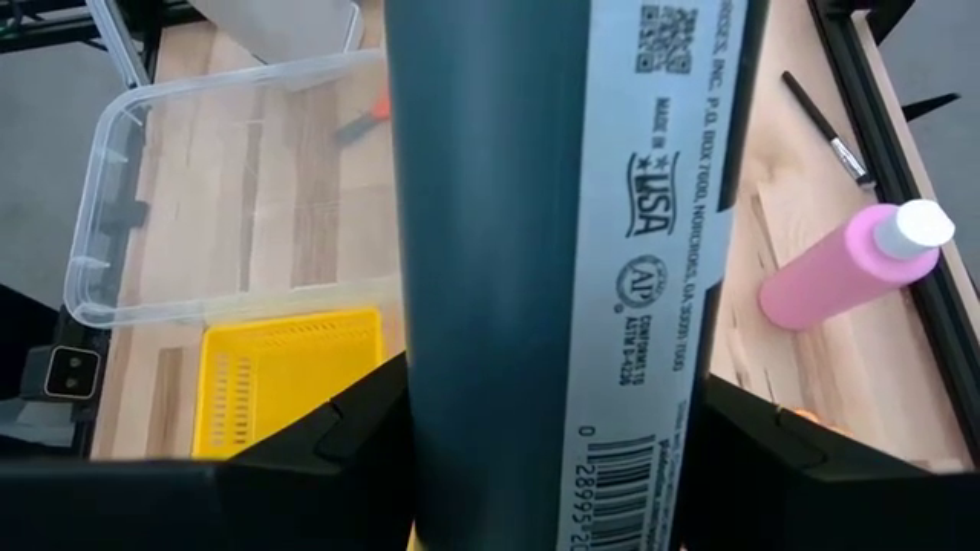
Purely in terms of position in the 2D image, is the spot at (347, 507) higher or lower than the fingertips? In the 2D image, the spot at (347, 507) appears lower than the fingertips.
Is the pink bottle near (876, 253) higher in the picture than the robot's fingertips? Yes.
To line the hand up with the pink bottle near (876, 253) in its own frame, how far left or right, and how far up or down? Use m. It's 0.209 metres right and 0.030 metres down in the gripper's frame.
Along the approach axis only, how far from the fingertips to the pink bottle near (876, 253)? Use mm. Roughly 172 millimetres.
